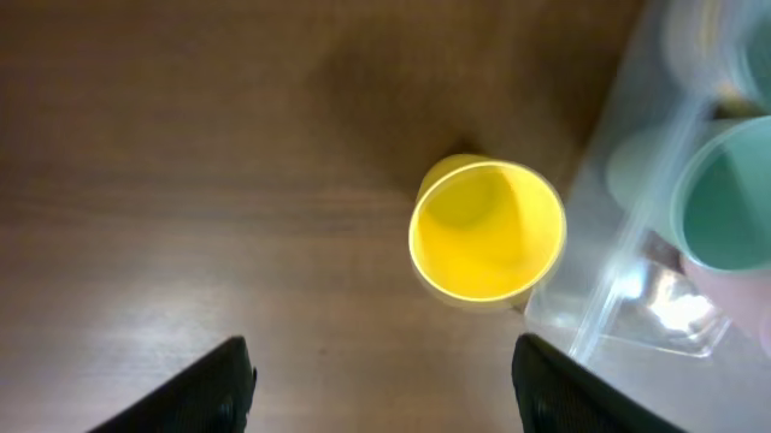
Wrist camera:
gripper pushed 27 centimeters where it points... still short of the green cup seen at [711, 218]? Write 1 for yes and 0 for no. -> 0
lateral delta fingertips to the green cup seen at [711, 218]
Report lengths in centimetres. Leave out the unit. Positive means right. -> 17.1
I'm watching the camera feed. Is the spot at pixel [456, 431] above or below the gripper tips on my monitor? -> below
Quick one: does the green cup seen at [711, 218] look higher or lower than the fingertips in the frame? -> higher
